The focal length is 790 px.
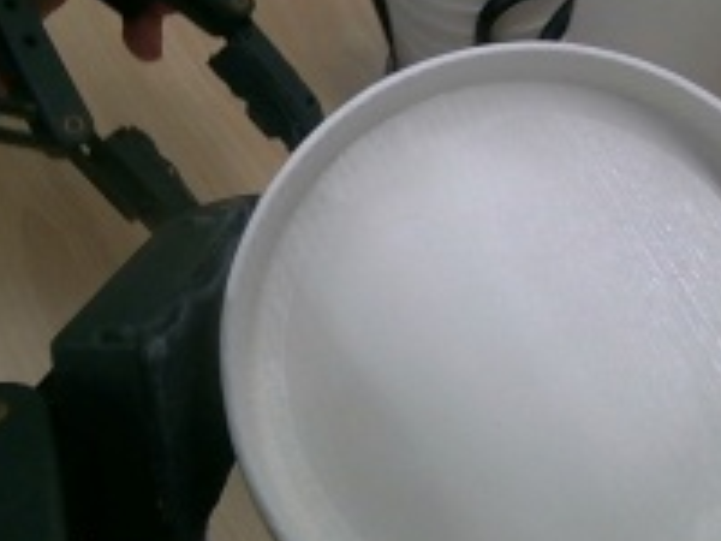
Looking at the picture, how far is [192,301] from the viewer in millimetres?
77

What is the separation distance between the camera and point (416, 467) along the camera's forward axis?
7.7 cm

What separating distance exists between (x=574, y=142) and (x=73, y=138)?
0.159 meters

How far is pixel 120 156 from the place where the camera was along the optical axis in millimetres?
211

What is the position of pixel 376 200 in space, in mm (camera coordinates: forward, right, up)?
(82, 2, 7)

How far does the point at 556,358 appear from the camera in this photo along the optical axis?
0.076 metres

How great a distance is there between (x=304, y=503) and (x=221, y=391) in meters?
0.014

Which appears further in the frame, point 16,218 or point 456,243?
point 16,218

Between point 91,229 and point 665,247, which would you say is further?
point 91,229

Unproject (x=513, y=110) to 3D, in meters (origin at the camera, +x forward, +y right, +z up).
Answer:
(0.081, 0.016, 0.017)

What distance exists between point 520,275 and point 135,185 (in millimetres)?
159

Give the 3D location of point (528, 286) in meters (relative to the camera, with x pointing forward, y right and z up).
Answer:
(0.078, 0.017, -0.002)

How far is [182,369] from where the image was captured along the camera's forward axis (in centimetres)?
7.5

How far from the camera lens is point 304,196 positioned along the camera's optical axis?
83 millimetres

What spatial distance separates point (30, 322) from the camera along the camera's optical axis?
15.16 inches

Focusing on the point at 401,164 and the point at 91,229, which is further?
the point at 91,229

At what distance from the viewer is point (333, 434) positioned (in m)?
0.079

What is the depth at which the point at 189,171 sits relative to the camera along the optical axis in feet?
1.310

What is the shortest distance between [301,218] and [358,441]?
0.023 metres

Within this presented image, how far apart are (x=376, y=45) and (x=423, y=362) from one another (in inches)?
13.87
